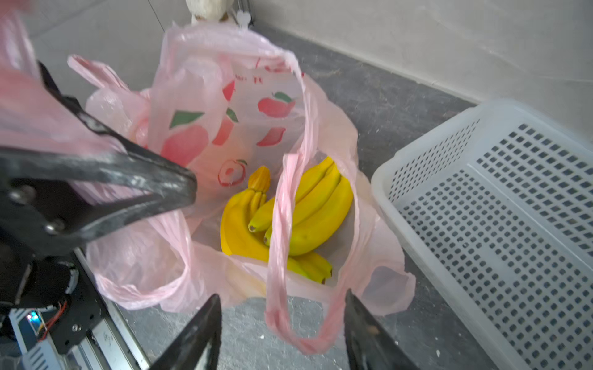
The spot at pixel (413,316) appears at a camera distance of 0.286 meters.
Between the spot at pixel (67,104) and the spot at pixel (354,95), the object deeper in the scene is the spot at pixel (354,95).
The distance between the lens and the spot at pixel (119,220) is 0.108 meters.
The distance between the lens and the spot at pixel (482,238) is 0.316 meters.
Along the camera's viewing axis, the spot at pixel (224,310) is 0.309 meters out.
